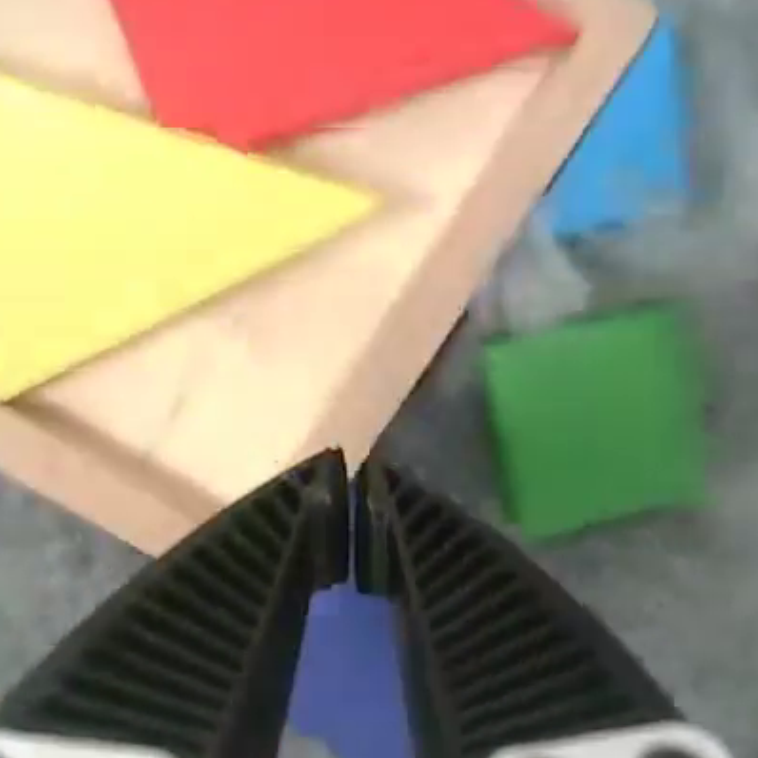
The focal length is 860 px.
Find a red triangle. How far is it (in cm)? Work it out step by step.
Location: (286, 8)
Endpoints: (119, 17), (562, 17)
Apparent size = 562 - 119 = 443 px
True size ≈ 7.1 cm
Depth = focal length · true size / apparent size = 860 · 7.1 / 443 = 13.8 cm
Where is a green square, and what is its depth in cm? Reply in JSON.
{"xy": [593, 418], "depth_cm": 15.2}
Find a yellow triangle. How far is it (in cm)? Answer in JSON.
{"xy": [39, 208], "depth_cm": 13.6}
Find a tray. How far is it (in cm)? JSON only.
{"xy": [499, 237], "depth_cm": 14.5}
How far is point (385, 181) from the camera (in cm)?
14.8
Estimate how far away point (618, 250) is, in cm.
15.4
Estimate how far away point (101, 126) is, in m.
0.135
